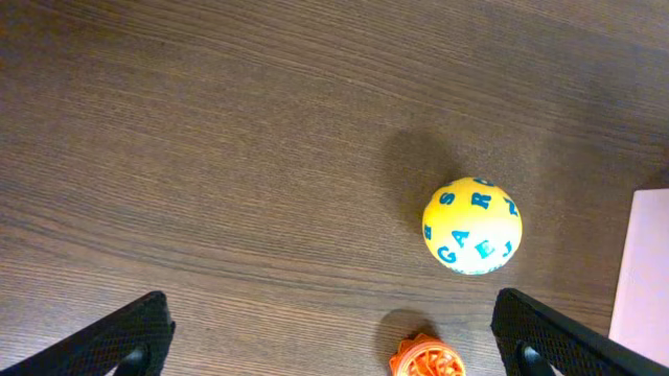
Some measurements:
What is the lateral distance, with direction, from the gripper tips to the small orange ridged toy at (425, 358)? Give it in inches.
2.6 in to the right, more or less.
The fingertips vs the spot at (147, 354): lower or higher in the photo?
In the photo, the fingertips appear higher than the spot at (147, 354).
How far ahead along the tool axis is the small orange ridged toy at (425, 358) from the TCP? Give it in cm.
That'd be 9.3 cm.
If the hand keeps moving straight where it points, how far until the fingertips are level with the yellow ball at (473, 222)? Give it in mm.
110 mm along the approach axis.
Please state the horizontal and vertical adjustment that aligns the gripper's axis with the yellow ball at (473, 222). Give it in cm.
You'd move 8.6 cm to the right and 4.0 cm down.
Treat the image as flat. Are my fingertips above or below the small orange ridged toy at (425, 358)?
In the image, the fingertips are above the small orange ridged toy at (425, 358).
